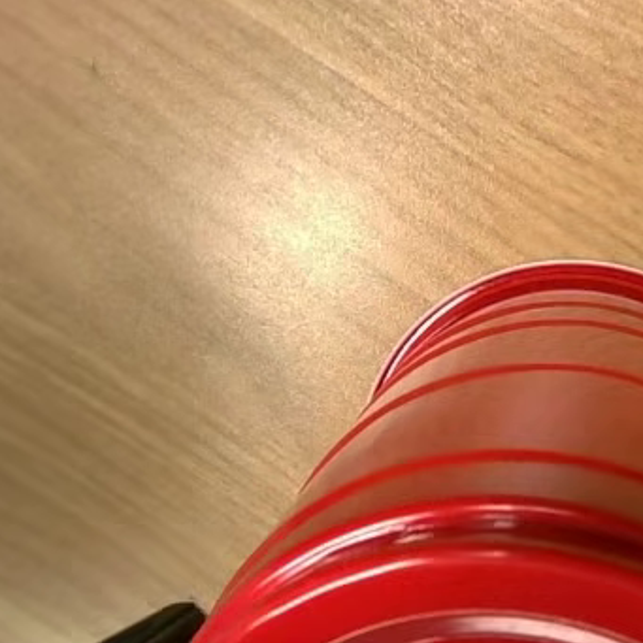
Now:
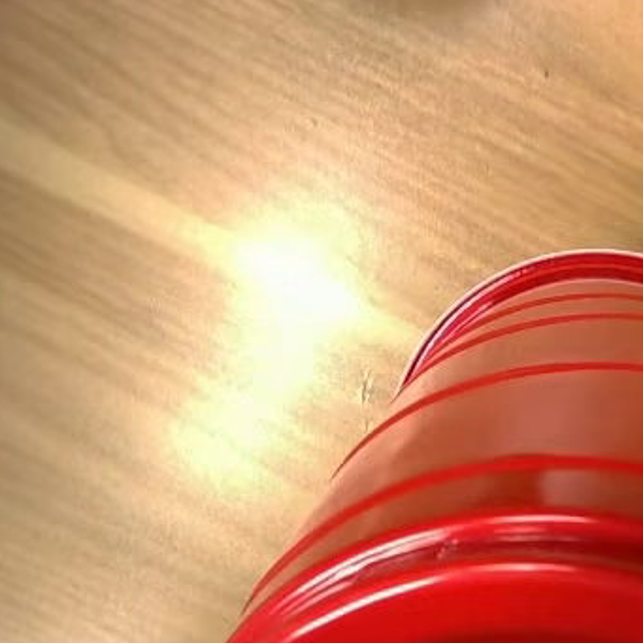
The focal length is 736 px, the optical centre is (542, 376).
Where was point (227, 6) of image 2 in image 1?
hidden
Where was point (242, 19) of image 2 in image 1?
hidden
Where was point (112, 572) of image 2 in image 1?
out of view
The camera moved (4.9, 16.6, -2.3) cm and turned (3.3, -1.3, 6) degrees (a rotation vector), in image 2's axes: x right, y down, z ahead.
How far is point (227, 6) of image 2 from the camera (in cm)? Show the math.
Match in image 1: hidden, so can't triangulate
Depth ≈ 19.6 cm
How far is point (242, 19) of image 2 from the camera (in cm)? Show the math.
Match in image 1: hidden, so can't triangulate
Depth ≈ 19.6 cm
